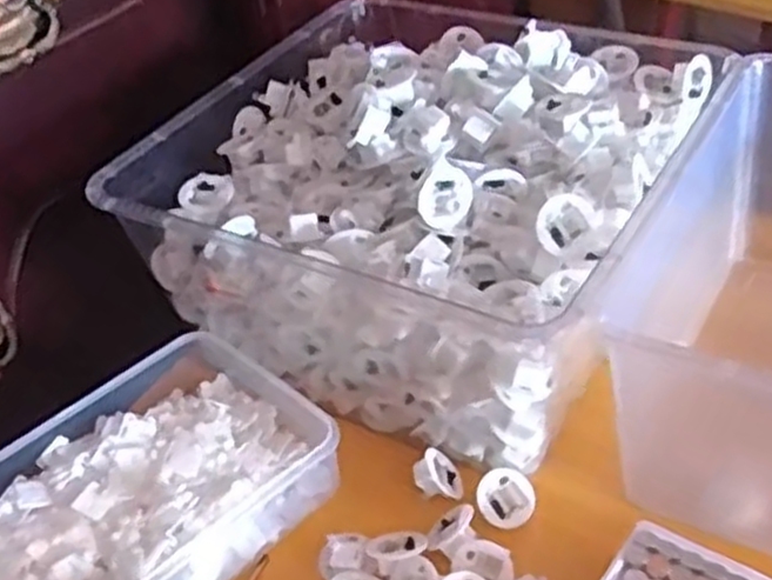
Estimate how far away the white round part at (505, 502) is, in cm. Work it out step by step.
Opposite edges: (504, 467), (504, 529)
True size ≈ 3.5 cm
Size in the image = 529 − 467 = 62 px
Focal length ≈ 890 px
Distance from the camera = focal length × true size / size in the image = 890 × 3.5 / 62 = 50.2 cm
